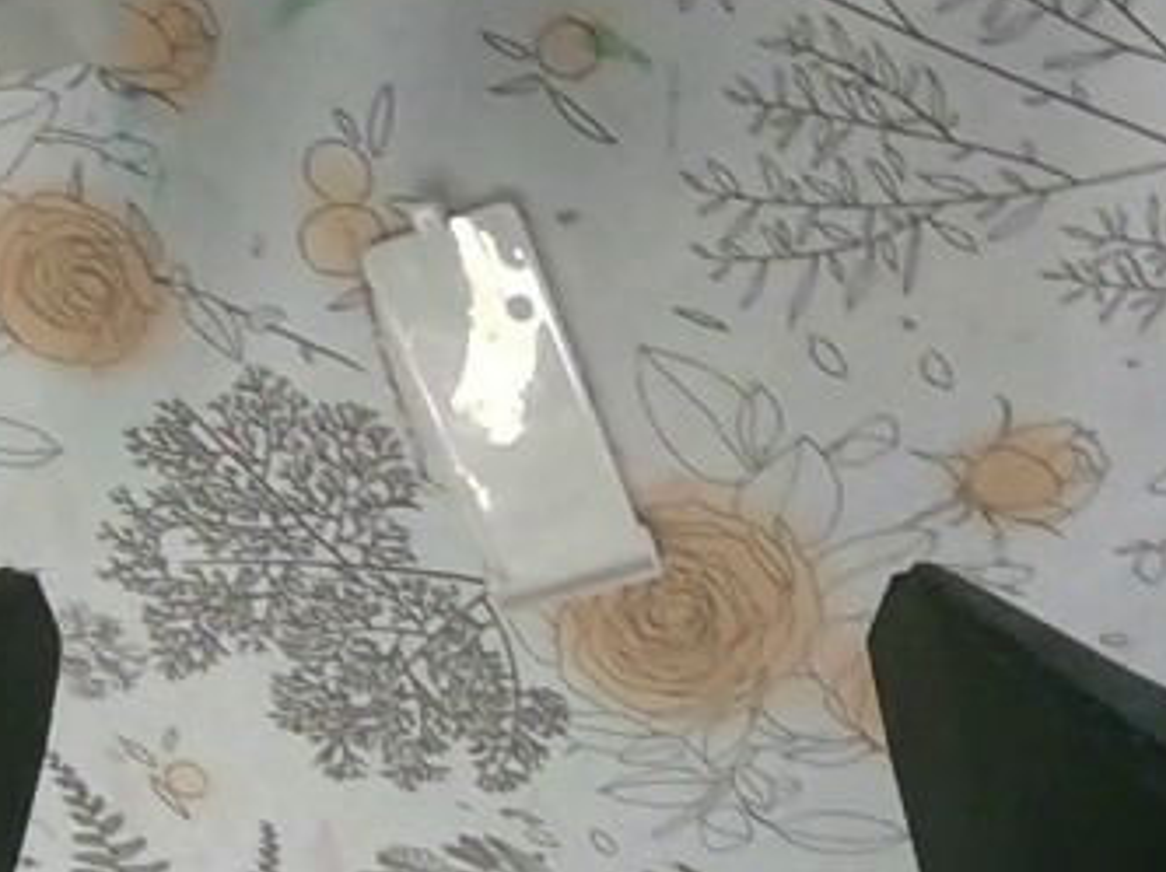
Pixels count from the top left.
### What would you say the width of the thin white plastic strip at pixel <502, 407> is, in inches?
I'd estimate 1.0 inches.

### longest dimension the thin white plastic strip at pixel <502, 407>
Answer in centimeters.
Best guess, 6.5 centimeters.

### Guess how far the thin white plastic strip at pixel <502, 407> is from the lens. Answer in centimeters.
It's 22.6 centimeters away.

